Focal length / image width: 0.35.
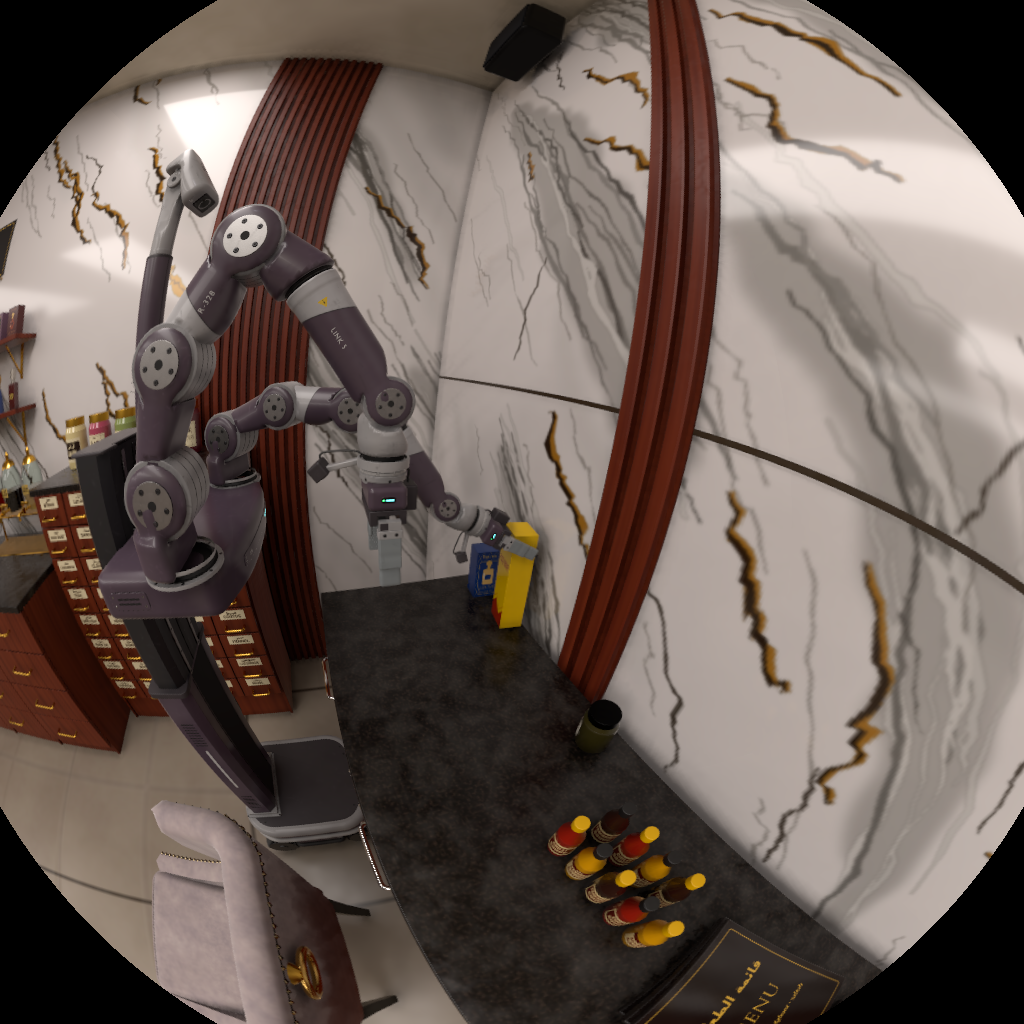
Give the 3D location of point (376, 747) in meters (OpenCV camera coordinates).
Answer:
(-0.244, 0.425, 0.513)

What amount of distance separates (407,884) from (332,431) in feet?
4.873

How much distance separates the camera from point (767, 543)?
389mm

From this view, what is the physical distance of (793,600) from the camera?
1.155ft

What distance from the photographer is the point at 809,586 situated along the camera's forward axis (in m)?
0.333

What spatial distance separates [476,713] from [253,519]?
21.93 inches

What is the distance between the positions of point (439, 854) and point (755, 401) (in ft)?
2.593

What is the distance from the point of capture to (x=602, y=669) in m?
0.661

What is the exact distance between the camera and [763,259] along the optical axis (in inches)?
12.53

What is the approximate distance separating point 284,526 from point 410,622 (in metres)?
0.929

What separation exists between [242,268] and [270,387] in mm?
372

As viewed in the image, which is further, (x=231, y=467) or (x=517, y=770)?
(x=231, y=467)

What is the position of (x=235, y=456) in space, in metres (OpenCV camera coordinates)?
(-0.582, -0.117, 0.586)

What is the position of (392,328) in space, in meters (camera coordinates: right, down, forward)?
(-0.495, -0.761, 1.285)

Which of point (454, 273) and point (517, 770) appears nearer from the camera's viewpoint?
point (517, 770)

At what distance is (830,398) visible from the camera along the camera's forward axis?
0.953ft

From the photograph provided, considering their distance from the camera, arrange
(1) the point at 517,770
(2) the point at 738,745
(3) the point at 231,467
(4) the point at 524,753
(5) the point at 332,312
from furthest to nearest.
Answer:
(3) the point at 231,467, (4) the point at 524,753, (1) the point at 517,770, (2) the point at 738,745, (5) the point at 332,312

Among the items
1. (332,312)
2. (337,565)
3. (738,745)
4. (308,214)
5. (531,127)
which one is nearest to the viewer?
(332,312)

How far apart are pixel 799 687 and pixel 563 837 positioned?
0.382 meters

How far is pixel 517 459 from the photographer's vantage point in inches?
37.03

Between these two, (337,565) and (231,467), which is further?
(337,565)

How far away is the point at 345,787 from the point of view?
0.860 meters

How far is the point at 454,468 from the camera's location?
1355mm
